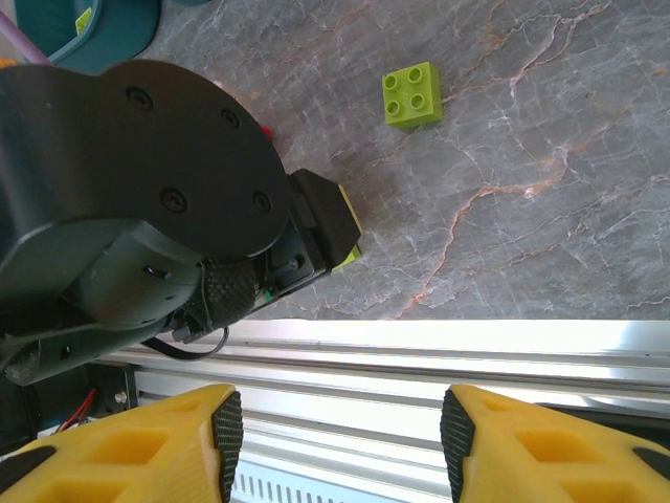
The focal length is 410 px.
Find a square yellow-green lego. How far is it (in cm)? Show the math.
Pixel: (410, 96)
Opposite edges: (383, 98), (440, 92)
Apparent size = sqrt((440 - 383)**2 + (98 - 92)**2) = 57 px
True size ~ 3.5 cm
Distance from the camera = focal length * true size / apparent size = 410 * 3.5 / 57 = 25.2 cm
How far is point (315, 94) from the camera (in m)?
0.310
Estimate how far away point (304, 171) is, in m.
0.231
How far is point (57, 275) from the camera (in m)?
0.096
